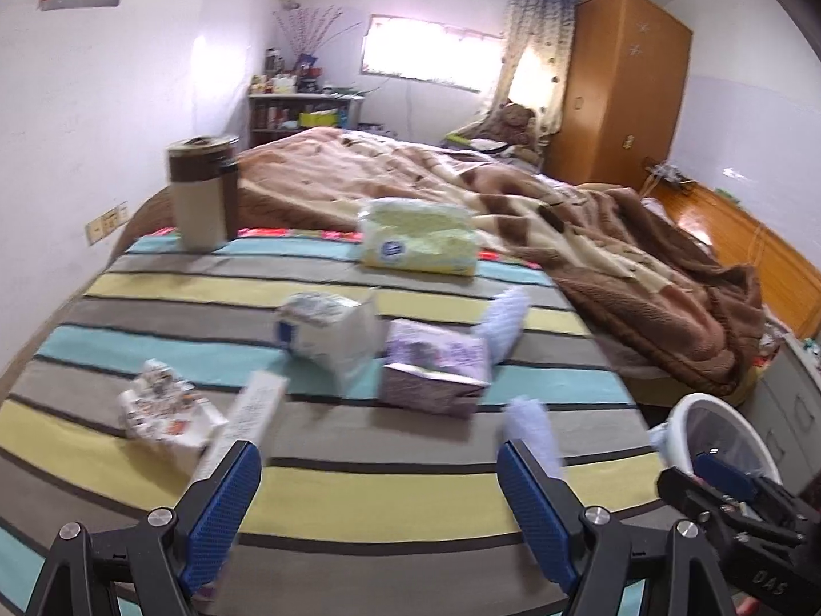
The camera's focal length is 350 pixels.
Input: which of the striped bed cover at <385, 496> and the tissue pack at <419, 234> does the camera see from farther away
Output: It would be the tissue pack.
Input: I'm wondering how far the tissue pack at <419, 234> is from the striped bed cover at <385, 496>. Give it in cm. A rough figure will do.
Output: My estimate is 29 centimetres.
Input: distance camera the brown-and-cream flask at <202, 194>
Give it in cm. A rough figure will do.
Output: Its depth is about 31 centimetres.
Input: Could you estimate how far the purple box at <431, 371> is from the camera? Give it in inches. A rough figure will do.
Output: Roughly 9 inches from the viewpoint.
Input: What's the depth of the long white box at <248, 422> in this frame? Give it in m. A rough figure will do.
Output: Roughly 0.17 metres.
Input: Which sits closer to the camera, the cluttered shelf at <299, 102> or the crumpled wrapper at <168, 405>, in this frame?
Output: The crumpled wrapper.
